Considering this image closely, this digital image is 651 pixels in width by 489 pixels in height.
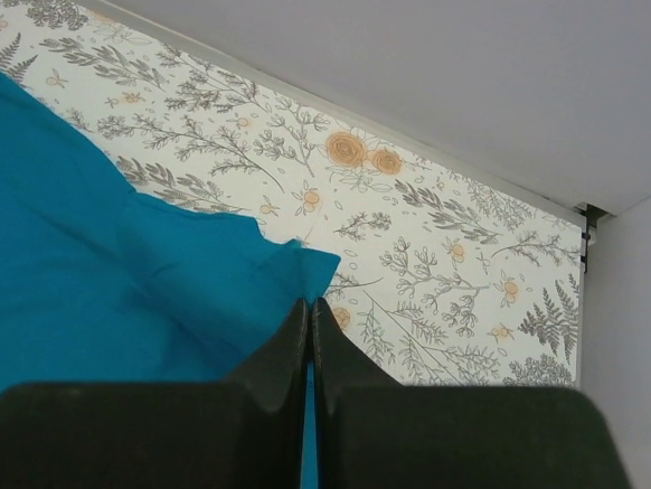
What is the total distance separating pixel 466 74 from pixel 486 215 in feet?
0.423

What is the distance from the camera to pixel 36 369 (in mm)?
257

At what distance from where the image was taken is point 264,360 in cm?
9.1

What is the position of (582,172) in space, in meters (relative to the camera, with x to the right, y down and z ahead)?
(0.255, -0.071, 0.440)

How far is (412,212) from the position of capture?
40.0cm

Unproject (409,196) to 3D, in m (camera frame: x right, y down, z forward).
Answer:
(0.077, -0.044, 0.407)

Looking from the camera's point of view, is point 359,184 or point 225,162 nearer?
point 225,162

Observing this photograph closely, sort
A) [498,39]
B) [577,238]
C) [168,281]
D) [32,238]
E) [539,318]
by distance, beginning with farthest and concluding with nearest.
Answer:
1. [577,238]
2. [539,318]
3. [498,39]
4. [32,238]
5. [168,281]

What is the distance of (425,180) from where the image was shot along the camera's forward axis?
42.0cm

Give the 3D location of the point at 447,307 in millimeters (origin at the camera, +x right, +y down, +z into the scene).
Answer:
(102, 52, 368)

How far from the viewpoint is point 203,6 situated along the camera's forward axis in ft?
1.339

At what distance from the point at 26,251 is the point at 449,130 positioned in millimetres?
378

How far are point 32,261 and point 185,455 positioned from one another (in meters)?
0.310

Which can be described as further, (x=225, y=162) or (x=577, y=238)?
(x=577, y=238)

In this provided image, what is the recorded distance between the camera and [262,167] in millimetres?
377

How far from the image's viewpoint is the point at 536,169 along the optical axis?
1.487ft

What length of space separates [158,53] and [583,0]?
34.6cm

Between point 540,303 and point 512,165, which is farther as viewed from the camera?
point 512,165

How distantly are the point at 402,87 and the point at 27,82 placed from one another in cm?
32.4

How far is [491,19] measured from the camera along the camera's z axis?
0.341m

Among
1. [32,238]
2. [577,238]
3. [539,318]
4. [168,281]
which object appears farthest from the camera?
[577,238]

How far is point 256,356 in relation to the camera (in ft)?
0.306

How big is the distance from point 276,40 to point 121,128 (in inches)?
6.55
